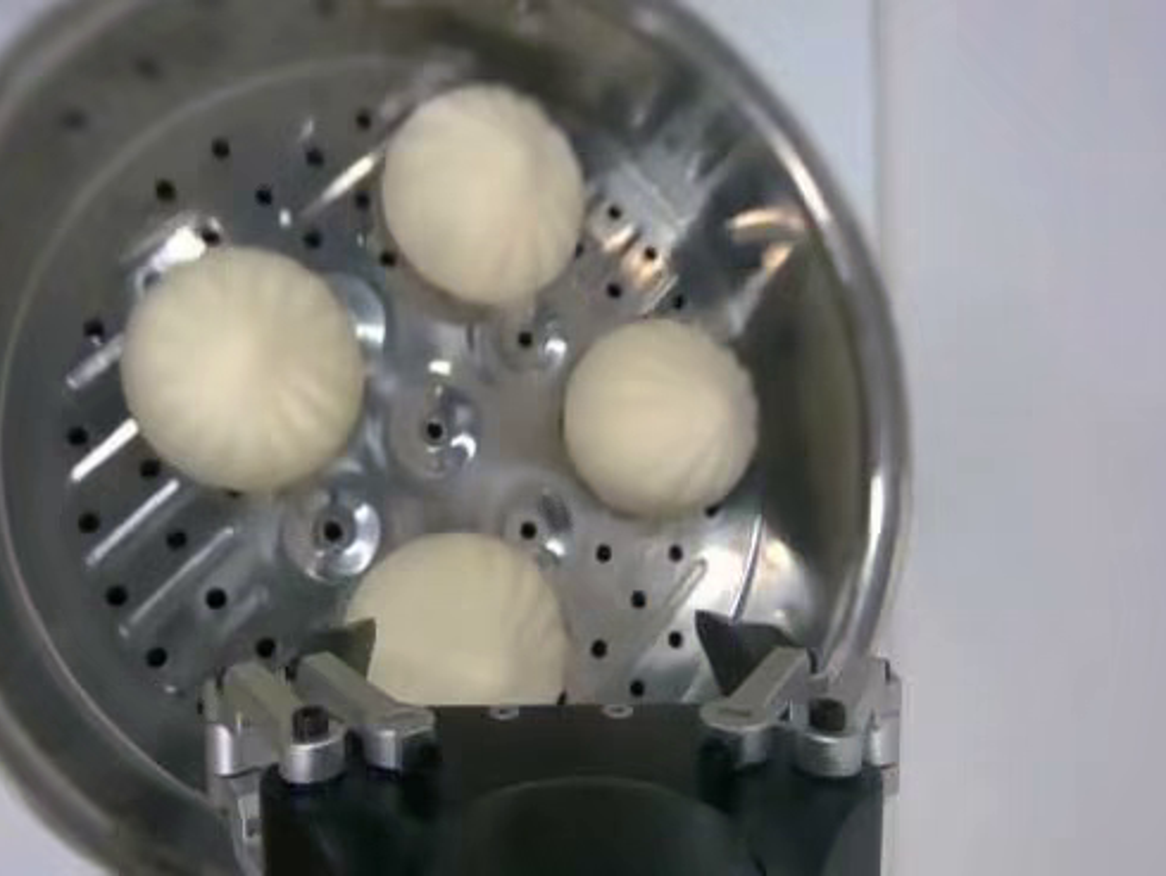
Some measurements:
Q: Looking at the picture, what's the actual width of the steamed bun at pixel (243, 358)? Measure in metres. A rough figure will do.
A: Approximately 0.07 metres.
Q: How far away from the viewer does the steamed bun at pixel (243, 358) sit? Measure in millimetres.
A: Close to 233 millimetres.
